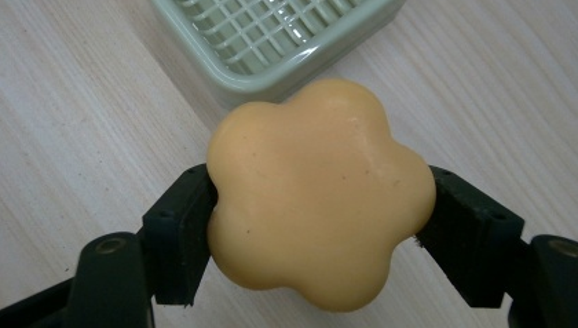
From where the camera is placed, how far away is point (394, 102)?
16.5 cm

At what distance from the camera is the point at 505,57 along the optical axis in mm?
175

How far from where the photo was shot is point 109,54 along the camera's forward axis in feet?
0.500

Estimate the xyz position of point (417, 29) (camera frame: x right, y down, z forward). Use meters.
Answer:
(0.074, -0.077, 0.170)

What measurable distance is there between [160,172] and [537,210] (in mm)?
208

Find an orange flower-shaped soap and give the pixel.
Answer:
(318, 196)

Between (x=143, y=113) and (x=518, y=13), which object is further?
(x=518, y=13)

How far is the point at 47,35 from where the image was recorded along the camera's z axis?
0.150 metres

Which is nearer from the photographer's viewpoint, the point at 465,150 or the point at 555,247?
the point at 555,247

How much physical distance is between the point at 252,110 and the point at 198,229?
33mm

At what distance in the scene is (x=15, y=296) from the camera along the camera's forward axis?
14.0 cm

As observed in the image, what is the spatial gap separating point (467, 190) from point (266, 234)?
53 mm

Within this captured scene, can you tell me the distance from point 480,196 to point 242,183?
0.060 meters

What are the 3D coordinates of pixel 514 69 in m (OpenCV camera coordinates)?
(0.132, -0.055, 0.174)

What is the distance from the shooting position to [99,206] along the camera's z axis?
0.147 meters

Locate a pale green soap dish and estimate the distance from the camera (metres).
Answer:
(275, 40), 0.147 metres

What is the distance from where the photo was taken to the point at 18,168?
144 mm

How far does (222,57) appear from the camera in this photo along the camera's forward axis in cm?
14.0

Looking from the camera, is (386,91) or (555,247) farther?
(386,91)
